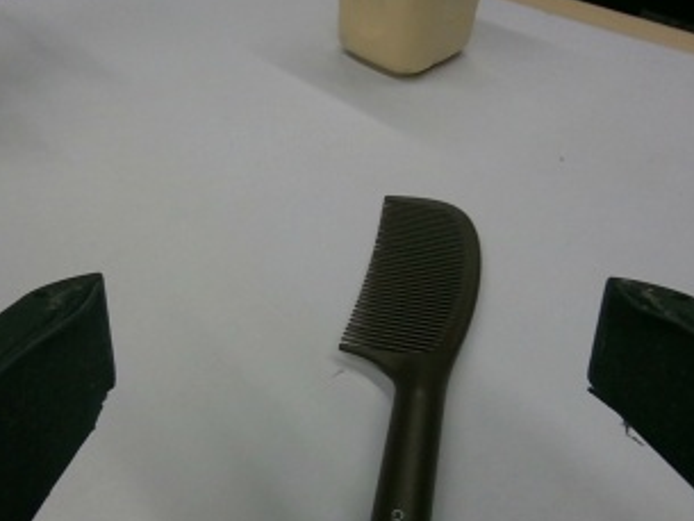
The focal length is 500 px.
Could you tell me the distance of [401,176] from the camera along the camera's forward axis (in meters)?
0.294

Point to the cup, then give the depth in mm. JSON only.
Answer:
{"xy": [408, 23], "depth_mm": 329}

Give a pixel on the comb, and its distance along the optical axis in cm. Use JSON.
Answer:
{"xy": [419, 287], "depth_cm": 23.2}

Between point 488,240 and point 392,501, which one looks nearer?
point 392,501

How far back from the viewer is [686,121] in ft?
1.115

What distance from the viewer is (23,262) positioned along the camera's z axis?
9.46 inches

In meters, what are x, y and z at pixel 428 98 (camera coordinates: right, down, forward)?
(0.057, -0.113, 0.351)

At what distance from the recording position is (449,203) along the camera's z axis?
0.920 ft

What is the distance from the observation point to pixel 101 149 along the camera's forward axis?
304 millimetres

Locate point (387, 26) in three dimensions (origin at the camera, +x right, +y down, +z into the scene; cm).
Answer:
(2.7, -15.9, 33.8)

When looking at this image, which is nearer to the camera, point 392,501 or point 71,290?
point 71,290

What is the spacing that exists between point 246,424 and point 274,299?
0.201 ft

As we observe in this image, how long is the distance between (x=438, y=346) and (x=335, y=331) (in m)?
0.045

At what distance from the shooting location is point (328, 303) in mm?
232

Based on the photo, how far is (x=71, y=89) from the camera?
35.1cm

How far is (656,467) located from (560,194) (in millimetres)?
150

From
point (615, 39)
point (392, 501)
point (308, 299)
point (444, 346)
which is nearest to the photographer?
point (392, 501)

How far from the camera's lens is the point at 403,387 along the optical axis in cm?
19.2

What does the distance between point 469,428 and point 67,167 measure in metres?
0.270
